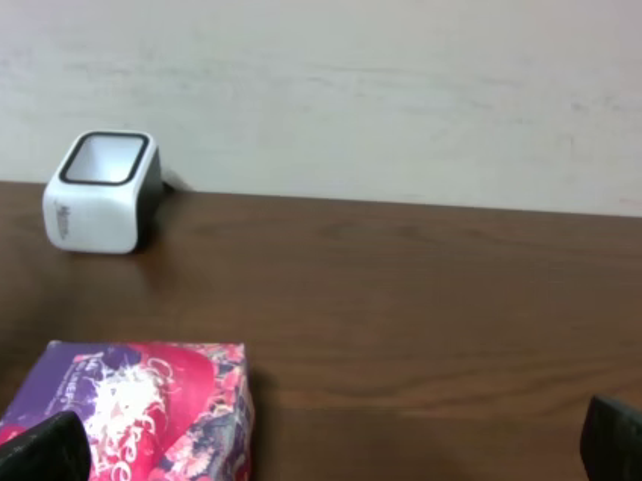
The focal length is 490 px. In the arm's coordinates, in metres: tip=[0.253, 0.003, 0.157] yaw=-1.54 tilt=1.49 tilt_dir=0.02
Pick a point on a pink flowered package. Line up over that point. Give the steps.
Pink flowered package: pixel (158, 398)
Going straight down, the gripper lands: below the image
Gap right in the image ≈ -0.077 m
Gap up in the image ≈ 0.110 m
Image right, in the arm's axes = (cos(yaw), sin(yaw)) = (cos(-1.54), sin(-1.54)) = (0.031, -1.000)
Image up, in the arm's axes = (-sin(yaw), cos(yaw)) = (1.000, 0.031)
Move = gap right * image right + gap up * image up = -0.077 * (0.031, -1.000) + 0.110 * (1.000, 0.031) = (0.108, 0.080) m
Target = tip + move = (0.253, 0.003) + (0.108, 0.080) = (0.361, 0.083) m
Length of the move = sqrt(0.108^2 + 0.080^2) = 0.134 m
Lined up before moving (within 0.02 m)? 0.134 >= 0.02, so no
